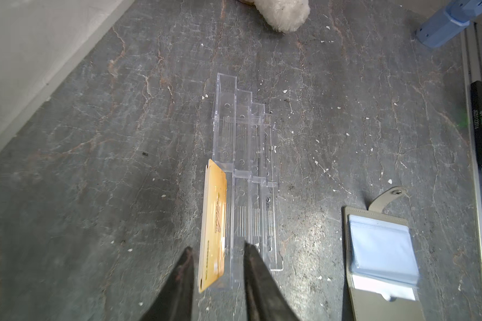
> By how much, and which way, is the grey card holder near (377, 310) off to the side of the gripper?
right 20.7 cm
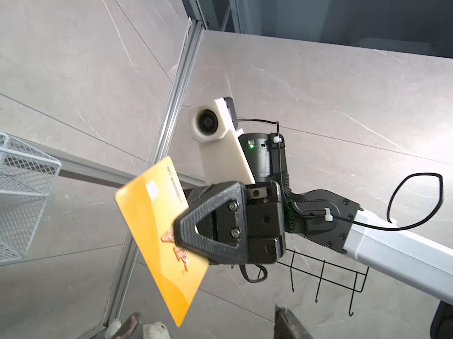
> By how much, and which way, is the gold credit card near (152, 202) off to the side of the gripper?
left 3.4 cm
